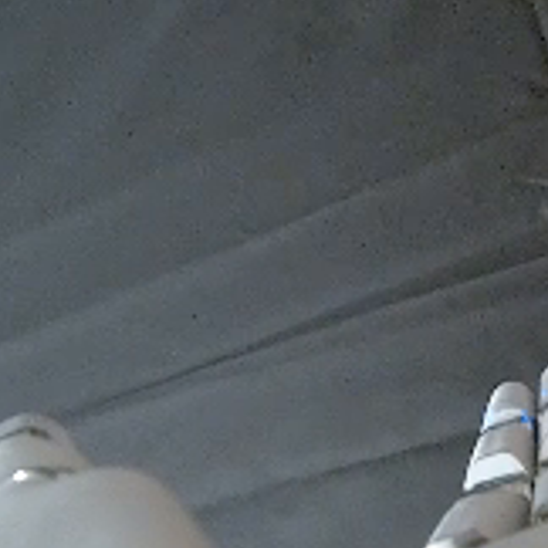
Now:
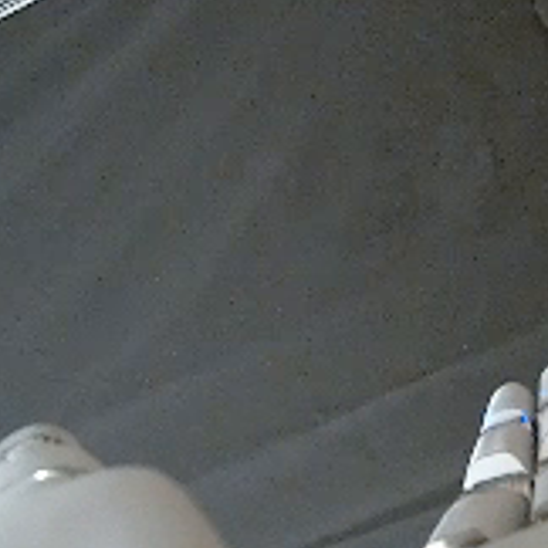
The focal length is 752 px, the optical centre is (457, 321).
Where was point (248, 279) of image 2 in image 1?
[168, 97]
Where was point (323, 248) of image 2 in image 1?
[241, 69]
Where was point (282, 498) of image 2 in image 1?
[210, 308]
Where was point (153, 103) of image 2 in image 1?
out of view
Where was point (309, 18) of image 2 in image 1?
out of view
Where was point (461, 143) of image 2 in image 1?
out of view
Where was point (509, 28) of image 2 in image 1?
out of view
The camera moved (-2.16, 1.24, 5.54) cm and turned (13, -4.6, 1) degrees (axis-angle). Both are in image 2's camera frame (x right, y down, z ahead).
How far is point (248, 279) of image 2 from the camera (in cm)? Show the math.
Match in image 1: (168, 97)
Lens distortion: small, but non-square pixels can throw off triangulation
Estimated depth ~ 65.9 cm
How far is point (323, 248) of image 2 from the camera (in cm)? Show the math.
Match in image 1: (241, 69)
Lens distortion: small, but non-square pixels can throw off triangulation
Estimated depth ~ 64.8 cm
